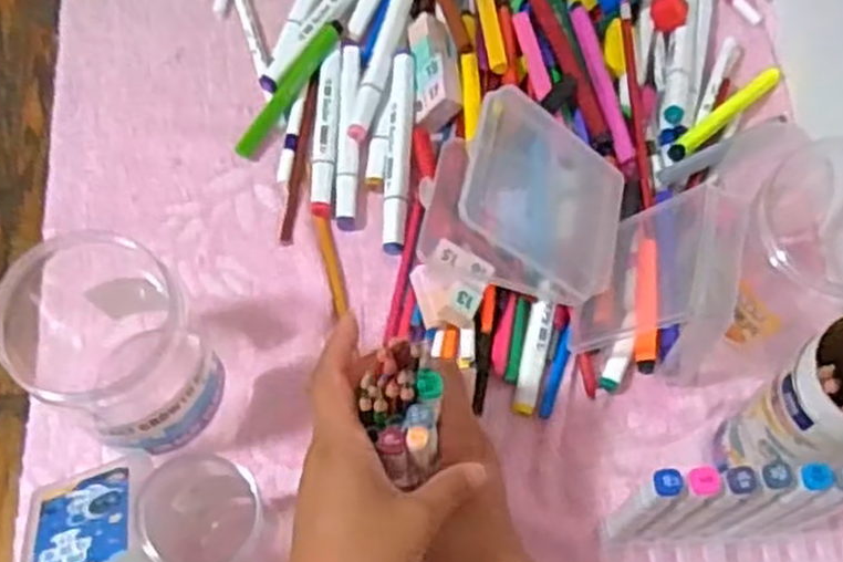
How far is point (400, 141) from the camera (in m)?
0.643
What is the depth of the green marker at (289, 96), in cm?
67.4
